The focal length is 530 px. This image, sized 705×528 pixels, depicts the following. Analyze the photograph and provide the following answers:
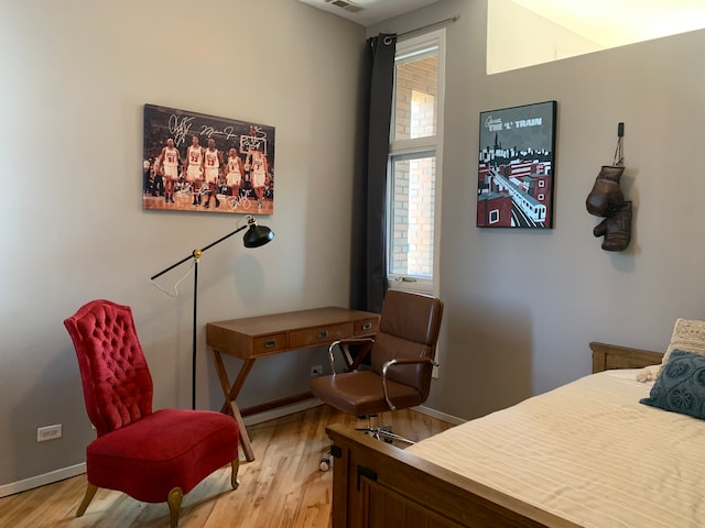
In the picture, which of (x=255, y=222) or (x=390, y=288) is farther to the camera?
(x=390, y=288)

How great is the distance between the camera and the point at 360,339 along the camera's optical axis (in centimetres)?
361

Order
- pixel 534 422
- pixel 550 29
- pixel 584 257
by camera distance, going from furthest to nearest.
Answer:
1. pixel 550 29
2. pixel 584 257
3. pixel 534 422

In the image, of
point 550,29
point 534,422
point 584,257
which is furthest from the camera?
point 550,29

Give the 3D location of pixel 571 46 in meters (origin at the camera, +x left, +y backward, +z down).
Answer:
(-1.82, -4.39, -1.81)

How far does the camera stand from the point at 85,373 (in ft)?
8.27

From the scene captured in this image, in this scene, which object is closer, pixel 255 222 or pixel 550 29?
pixel 255 222

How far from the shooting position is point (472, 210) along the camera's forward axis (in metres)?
3.71

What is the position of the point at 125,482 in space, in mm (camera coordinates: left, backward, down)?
(1025, -2373, 985)

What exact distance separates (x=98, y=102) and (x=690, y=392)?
3248mm

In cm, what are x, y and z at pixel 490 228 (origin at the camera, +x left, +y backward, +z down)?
(-94, -359, -24)

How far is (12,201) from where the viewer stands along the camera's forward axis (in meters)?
2.70

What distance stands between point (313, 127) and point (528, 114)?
5.19 feet

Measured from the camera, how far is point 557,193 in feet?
10.7

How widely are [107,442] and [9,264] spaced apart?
107 cm

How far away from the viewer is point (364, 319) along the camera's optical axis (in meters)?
3.78

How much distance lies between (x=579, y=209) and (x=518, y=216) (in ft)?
1.27

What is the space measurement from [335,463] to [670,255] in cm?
218

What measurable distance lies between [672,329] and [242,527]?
8.00 feet

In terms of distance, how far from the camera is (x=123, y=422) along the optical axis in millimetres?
2627

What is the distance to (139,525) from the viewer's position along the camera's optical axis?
2510mm

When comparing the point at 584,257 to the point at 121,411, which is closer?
the point at 121,411

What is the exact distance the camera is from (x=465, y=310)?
378 centimetres
